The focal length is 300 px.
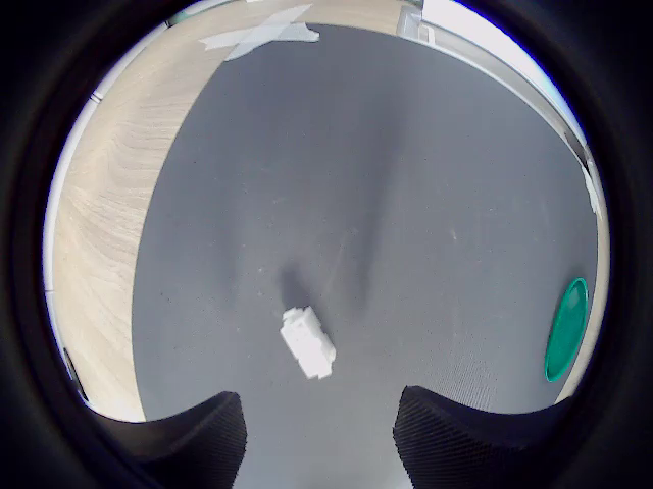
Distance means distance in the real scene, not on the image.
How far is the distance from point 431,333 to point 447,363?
21mm

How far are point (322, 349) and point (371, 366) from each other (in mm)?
30

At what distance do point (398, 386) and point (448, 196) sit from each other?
96mm

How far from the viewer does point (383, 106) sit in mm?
132

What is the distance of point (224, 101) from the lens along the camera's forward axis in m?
0.136

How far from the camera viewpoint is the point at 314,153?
131 millimetres

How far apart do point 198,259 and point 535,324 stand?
19.8cm

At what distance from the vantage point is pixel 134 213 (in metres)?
0.135

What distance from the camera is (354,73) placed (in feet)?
0.440

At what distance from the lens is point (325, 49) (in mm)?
137

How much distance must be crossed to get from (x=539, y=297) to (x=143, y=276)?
0.783 ft

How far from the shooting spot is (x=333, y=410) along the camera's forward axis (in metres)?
0.123

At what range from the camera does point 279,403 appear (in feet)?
0.407

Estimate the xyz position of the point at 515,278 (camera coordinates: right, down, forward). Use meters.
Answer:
(0.102, 0.014, 0.123)

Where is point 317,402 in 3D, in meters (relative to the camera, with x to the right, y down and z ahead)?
(-0.006, 0.074, 0.124)

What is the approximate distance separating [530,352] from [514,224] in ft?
0.279

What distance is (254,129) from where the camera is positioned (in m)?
0.133

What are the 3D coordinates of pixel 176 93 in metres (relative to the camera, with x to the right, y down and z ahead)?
(-0.114, -0.119, 0.140)
